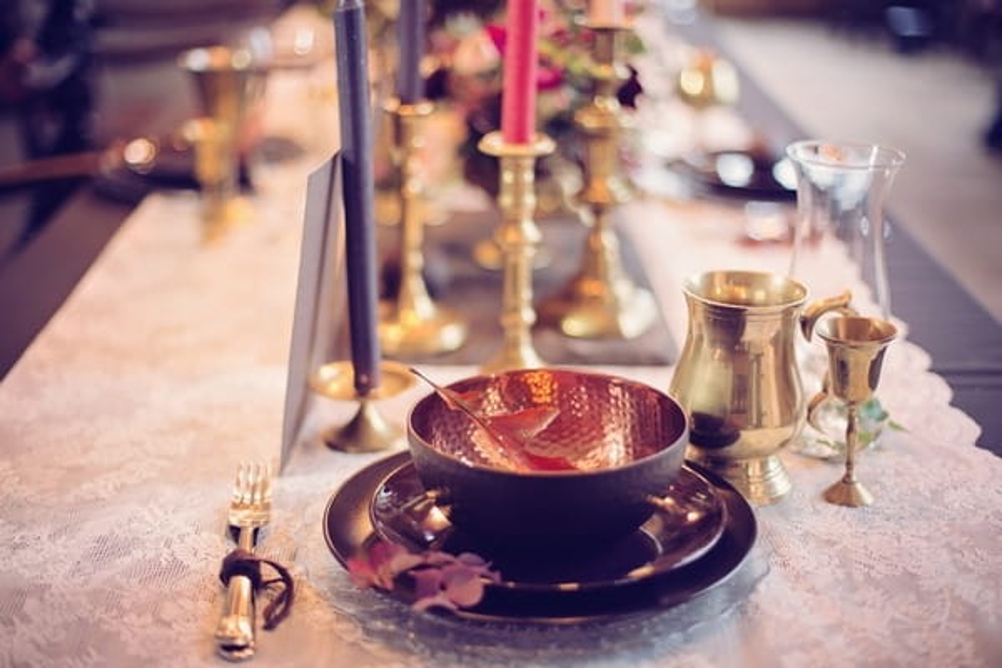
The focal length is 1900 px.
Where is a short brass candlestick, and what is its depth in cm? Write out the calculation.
Location: (600, 199)
Endpoints: (600, 336), (603, 25)
Size in pixels = sqrt((603 - 600)^2 + (336 - 25)^2) = 311 px
Real size: about 26.6 cm
Distance = focal length * real size / size in pixels = 1900 * 26.6 / 311 = 162.5 cm
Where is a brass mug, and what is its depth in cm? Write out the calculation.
Location: (745, 374)
Endpoints: (742, 491), (748, 273)
Size in pixels = sqrt((748 - 742)^2 + (491 - 273)^2) = 218 px
Real size: about 14.3 cm
Distance = focal length * real size / size in pixels = 1900 * 14.3 / 218 = 124.6 cm
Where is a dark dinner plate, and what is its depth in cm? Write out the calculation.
Location: (555, 576)
Endpoints: (324, 526), (735, 570)
Size in pixels = sqrt((735 - 324)^2 + (570 - 526)^2) = 413 px
Real size: about 24.2 cm
Distance = focal length * real size / size in pixels = 1900 * 24.2 / 413 = 111.3 cm
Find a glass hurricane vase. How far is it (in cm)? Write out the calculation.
Location: (840, 261)
Endpoints: (837, 455), (844, 144)
Size in pixels = sqrt((844 - 837)^2 + (455 - 144)^2) = 311 px
Real size: about 22.5 cm
Distance = focal length * real size / size in pixels = 1900 * 22.5 / 311 = 137.5 cm
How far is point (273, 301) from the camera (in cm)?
174.1
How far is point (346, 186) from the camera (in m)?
1.308
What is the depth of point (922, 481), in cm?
130.2
